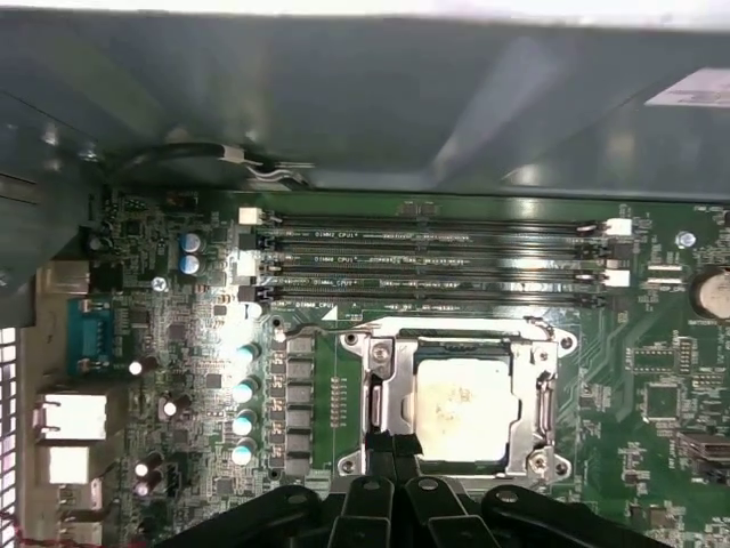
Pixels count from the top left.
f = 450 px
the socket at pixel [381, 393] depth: 19.3 cm.
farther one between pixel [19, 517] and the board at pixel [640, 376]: The board at pixel [640, 376].
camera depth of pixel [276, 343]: 19.6 cm.
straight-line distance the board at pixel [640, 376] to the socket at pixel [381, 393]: 11.8 cm.
